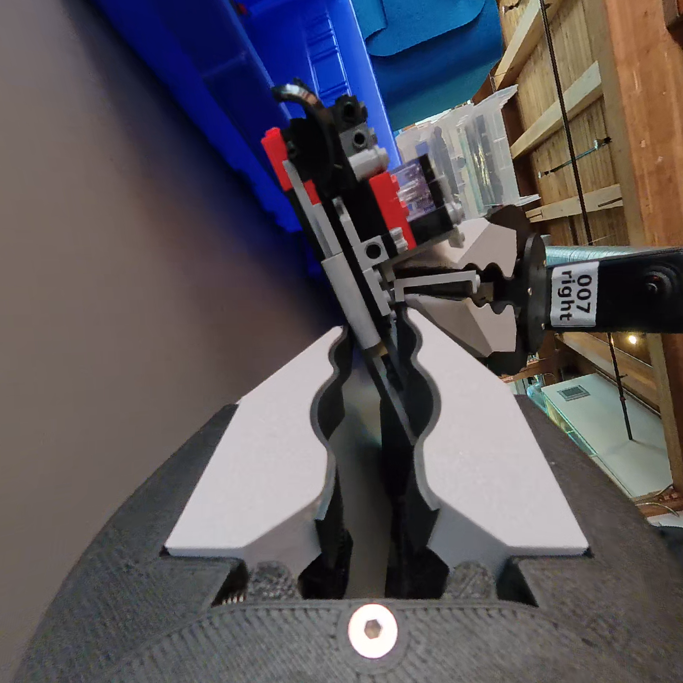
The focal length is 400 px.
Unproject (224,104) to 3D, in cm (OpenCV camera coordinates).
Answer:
(-5.3, -10.9, 19.8)

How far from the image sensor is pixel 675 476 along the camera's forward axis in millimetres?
3859

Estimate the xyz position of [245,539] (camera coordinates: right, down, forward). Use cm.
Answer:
(-1.5, 3.3, 6.5)

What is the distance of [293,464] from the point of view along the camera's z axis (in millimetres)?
78

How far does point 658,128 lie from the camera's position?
310.1 cm

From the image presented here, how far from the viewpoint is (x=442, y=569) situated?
0.937 ft

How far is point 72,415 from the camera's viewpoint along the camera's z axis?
10.5 centimetres

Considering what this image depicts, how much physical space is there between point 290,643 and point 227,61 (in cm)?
21.2

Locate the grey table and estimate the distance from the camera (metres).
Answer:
(27, 198), 0.116 metres

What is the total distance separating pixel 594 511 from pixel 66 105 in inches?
7.37

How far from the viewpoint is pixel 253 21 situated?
16.48 inches

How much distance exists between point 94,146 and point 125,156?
0.016 meters

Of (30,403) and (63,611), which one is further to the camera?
(30,403)

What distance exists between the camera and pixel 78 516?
97 mm

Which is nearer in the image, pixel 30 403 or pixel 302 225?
pixel 30 403

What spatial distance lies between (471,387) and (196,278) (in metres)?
0.134

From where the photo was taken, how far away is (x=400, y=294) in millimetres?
146
